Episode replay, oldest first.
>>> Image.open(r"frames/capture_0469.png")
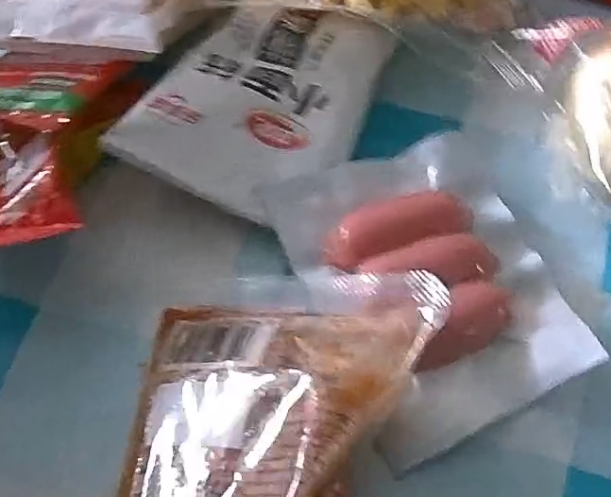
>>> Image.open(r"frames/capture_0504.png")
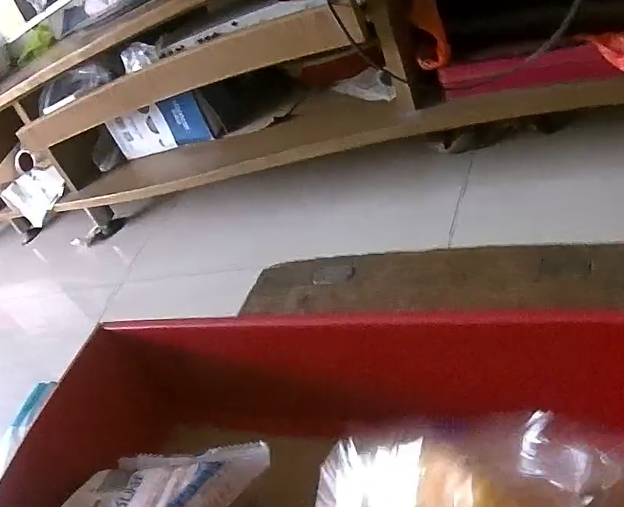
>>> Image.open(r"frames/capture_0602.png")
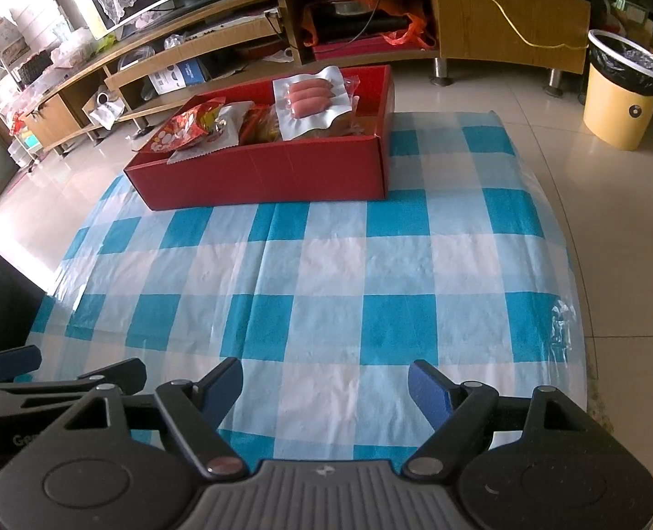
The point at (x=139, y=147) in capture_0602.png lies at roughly 112 centimeters from the camera.
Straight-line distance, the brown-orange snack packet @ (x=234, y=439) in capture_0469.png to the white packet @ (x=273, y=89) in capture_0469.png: 13 centimeters.
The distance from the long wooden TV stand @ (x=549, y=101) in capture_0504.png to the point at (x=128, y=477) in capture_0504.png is 65 centimeters.
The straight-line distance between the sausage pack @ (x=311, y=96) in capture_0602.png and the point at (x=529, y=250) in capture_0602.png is 24 centimeters.
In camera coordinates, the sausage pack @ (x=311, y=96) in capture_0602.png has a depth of 29 centimeters.
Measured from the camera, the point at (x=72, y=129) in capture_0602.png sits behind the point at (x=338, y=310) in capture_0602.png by 93 centimeters.
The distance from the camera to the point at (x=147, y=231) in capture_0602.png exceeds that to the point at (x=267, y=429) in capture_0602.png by 14 centimeters.
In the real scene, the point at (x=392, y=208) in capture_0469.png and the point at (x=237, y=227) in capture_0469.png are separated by 5 centimeters, point to point.
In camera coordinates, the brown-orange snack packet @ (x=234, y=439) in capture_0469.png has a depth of 13 centimeters.
